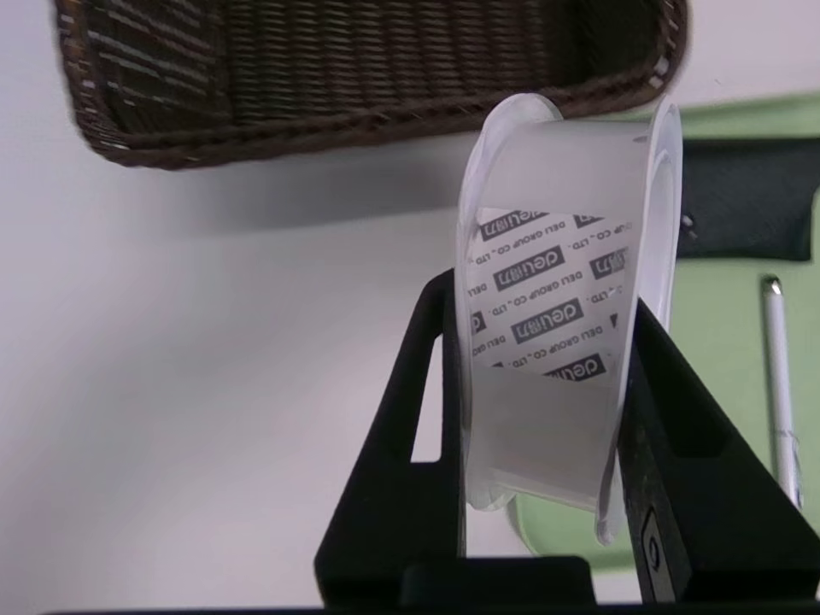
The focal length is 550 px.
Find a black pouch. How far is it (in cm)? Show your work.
Pixel: (749, 196)
Edges: (757, 259), (760, 138)
Span in the image = sqrt((760 - 757)**2 + (259 - 138)**2) = 121 px
Physical span ~ 6.7 cm
Distance from the camera = focal length * physical span / span in the image = 550 * 6.7 / 121 = 30.5 cm
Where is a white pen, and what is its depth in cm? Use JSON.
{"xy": [780, 384], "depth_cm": 32.2}
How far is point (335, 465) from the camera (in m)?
0.340
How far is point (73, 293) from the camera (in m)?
0.363
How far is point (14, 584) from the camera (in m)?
0.347
